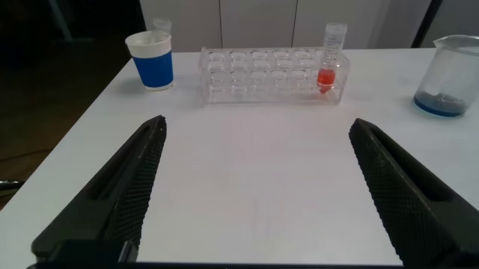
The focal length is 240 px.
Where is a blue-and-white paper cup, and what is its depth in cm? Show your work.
Location: (150, 53)
Edges: (147, 31), (151, 89)
Span in pixels = √((151 - 147)² + (89 - 31)²) = 58 px
Actual span ≈ 10.8 cm
Distance from the camera = focal length × actual span / span in pixels = 240 × 10.8 / 58 = 44.7 cm
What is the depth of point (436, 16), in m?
1.445
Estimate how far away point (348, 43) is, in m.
1.150
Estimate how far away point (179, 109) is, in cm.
41.3
